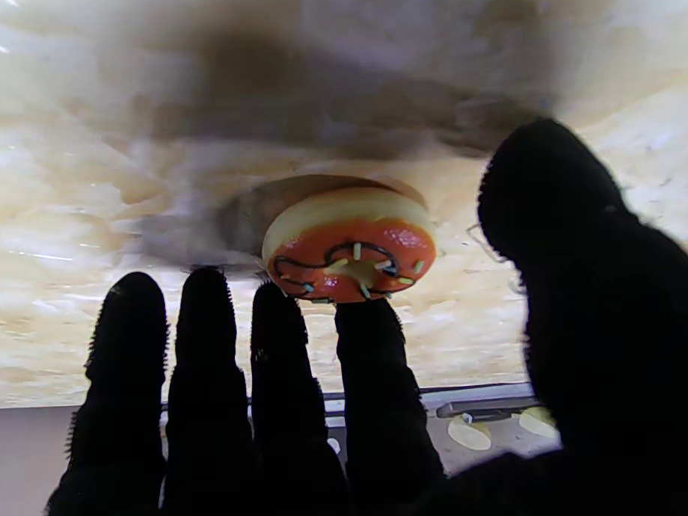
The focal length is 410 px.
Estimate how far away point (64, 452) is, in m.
0.455
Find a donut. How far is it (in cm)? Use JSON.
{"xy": [347, 241], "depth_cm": 10.6}
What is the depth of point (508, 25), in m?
0.069
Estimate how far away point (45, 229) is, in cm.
12.2
